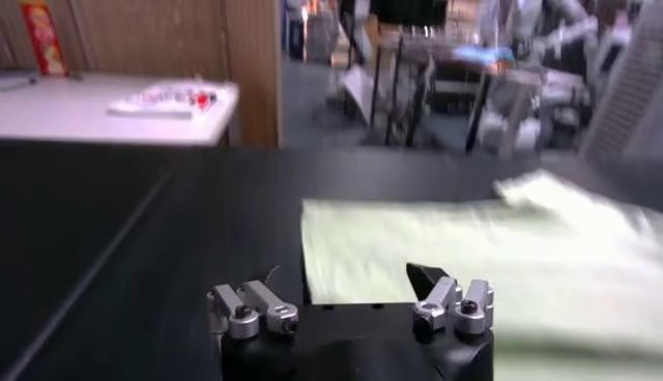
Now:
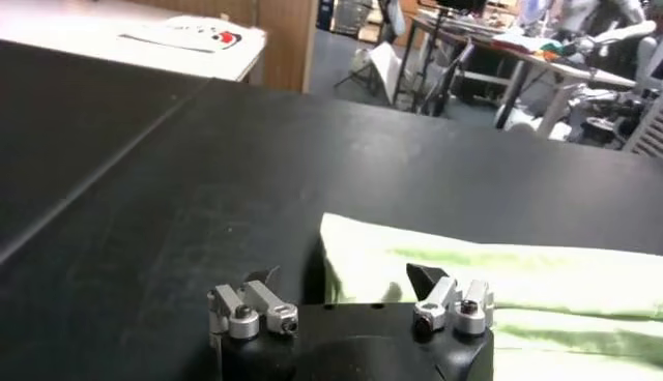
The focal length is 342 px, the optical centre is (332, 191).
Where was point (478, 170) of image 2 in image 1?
[430, 198]
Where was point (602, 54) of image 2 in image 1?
[555, 53]
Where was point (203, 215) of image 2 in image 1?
[197, 278]
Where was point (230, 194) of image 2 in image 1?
[217, 255]
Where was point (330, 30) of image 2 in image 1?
[303, 60]
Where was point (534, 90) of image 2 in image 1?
[500, 93]
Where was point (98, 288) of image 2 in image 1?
[121, 353]
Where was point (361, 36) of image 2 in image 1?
[332, 60]
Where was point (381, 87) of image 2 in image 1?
[357, 110]
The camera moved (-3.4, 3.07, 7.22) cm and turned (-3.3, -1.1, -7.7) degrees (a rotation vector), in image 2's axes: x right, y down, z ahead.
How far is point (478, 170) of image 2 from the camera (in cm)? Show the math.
Same point in image 1: (430, 198)
Lens distortion: small
With the camera's turn undone = (430, 198) rotated by (3.3, 1.1, 7.7) degrees = (437, 192)
Disparity in x = 437 - 478 = -41 px
Pixels from centre = 437 - 332 = 105 px
Depth = (focal length * move right - pixels from centre * move ahead) / disparity = (342 * (-3.4) - 105 * 7.22) / (-41) = (-1162.8 - 758.1) / (-41) = -1920.9 / (-41) = 46.9 cm
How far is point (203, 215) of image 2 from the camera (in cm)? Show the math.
Same point in image 1: (197, 278)
Lens distortion: small
With the camera's turn undone = (197, 278) rotated by (3.3, 1.1, 7.7) degrees = (197, 239)
Disparity in y = 239 - 215 = 24 px
Pixels from centre = 239 - 191 = 48 px
Depth = (focal length * move down - pixels from centre * move ahead) / disparity = (342 * 3.07 - 48 * 7.22) / 24 = (1049.94 - 346.56) / 24 = 703.38 / 24 = 29.3 cm
